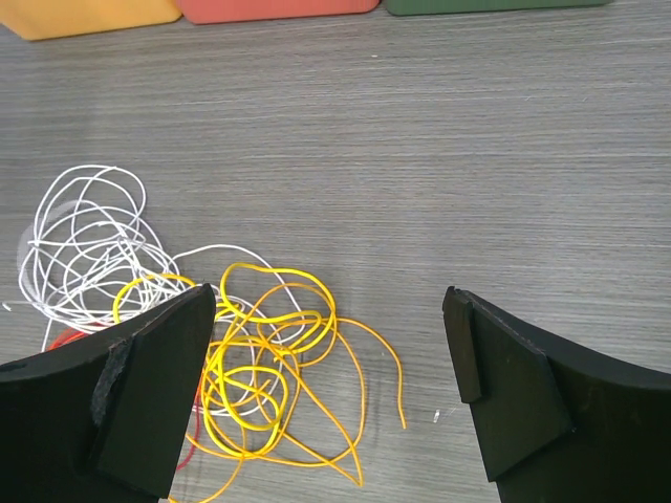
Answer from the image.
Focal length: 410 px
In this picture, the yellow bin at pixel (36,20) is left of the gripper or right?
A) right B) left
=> B) left
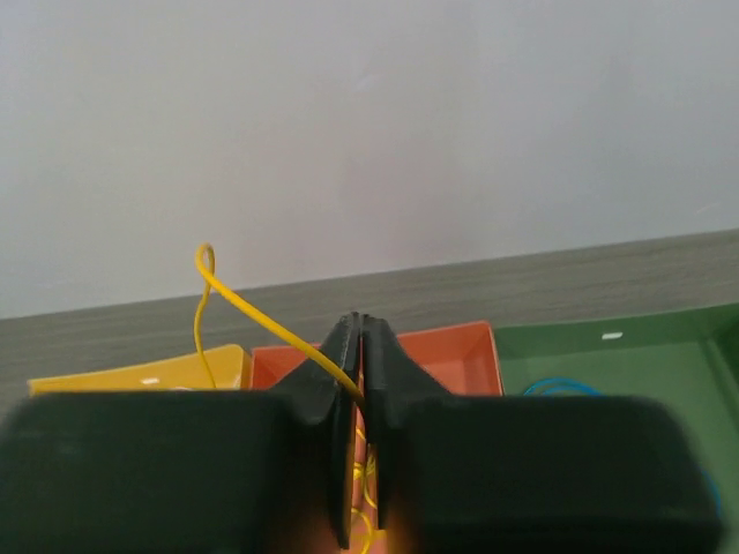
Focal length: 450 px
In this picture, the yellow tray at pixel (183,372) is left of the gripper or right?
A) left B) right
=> A) left
